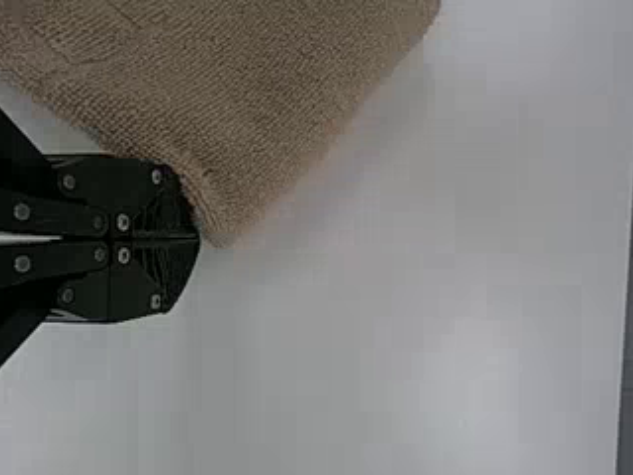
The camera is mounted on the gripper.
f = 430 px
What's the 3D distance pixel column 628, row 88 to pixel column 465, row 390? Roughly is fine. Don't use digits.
twenty-four centimetres
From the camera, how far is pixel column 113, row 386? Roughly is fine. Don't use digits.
twenty-one centimetres
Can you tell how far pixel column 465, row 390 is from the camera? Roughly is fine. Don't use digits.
twenty-six centimetres
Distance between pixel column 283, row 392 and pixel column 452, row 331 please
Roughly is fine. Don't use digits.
eleven centimetres
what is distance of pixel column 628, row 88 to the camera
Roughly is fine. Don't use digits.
twenty-nine centimetres
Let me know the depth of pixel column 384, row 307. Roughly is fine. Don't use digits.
twenty-five centimetres
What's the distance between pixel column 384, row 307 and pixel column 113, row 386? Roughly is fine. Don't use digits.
fifteen centimetres
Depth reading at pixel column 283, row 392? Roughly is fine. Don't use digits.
twenty-three centimetres
